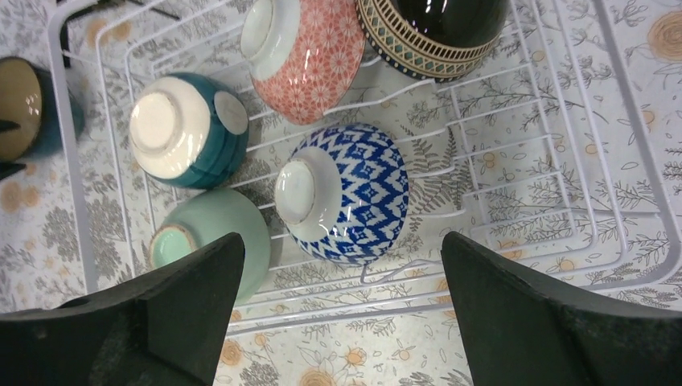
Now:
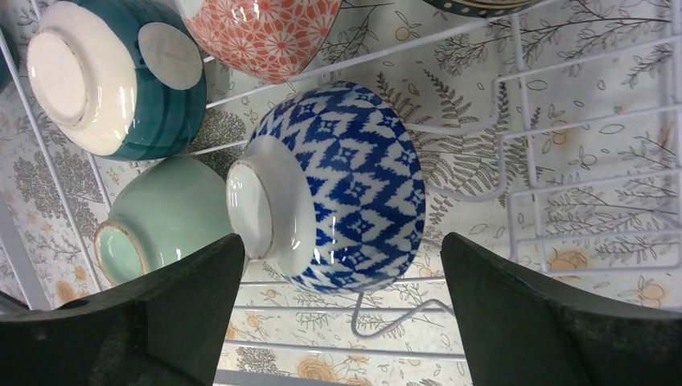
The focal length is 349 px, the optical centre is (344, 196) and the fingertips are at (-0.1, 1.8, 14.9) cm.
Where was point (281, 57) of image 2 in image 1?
[318, 102]
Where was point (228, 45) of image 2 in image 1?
[288, 94]
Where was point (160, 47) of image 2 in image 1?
[226, 105]
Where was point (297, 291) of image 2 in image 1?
[303, 303]
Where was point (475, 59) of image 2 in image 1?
[432, 117]
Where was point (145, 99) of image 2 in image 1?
[213, 136]
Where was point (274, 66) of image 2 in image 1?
[312, 108]
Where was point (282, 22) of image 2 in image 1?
[323, 81]
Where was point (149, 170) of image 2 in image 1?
[195, 196]
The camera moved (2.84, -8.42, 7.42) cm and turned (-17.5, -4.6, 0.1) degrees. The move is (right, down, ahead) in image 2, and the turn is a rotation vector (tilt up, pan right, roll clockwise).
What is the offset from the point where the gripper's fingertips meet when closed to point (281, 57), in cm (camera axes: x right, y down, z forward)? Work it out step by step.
Match in image 1: (318, 102)
Lens distortion: small
Corrected for the turn = (318, 102) rotated by (17.5, 4.6, -0.1) degrees = (344, -26)
Shift in y = -26 − 57 = -83 px
Pixels from centre = -26 − 196 = -222 px
Depth = (focal length × move down − pixels from centre × move ahead) / shift = (349 × (-8.42) − (-222) × 7.42) / (-83) = (-2938.58 − (-1647.24)) / (-83) = -1291.34 / (-83) = 15.6 cm
Right of the camera = (x − centre x) × depth / focal length = (281 − 344) × 15.6 / 349 = -2.8 cm
Down from the camera = (y − centre y) × depth / focal length = (57 − 196) × 15.6 / 349 = -6.2 cm
Offset = (right, down, depth) − fingertips = (-2.8, -6.2, 15.6) − (-0.1, 1.8, 14.9) = (-2.7, -8.0, 0.7) cm
Is that point where the fingertips would close? no
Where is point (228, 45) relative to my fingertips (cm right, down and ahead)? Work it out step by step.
Match in image 1: (288, 94)
Lens distortion: small
Corrected for the turn = (288, 94) rotated by (17.5, 4.6, -0.1) degrees = (310, -36)
Shift in x = 310 − 228 = 82 px
Pixels from centre = 310 − 344 = -34 px
Depth = (focal length × move right − pixels from centre × move ahead) / shift = (349 × 2.84 − (-34) × 7.42) / 82 = (991.16 − (-252.28)) / 82 = 1243.44 / 82 = 15.2 cm
Right of the camera = (x − centre x) × depth / focal length = (228 − 344) × 15.2 / 349 = -5.1 cm
Down from the camera = (y − centre y) × depth / focal length = (45 − 196) × 15.2 / 349 = -6.6 cm
Offset = (right, down, depth) − fingertips = (-5.1, -6.6, 15.2) − (-0.1, 1.8, 14.9) = (-5.0, -8.4, 0.3) cm
Is that point where the fingertips would close? no
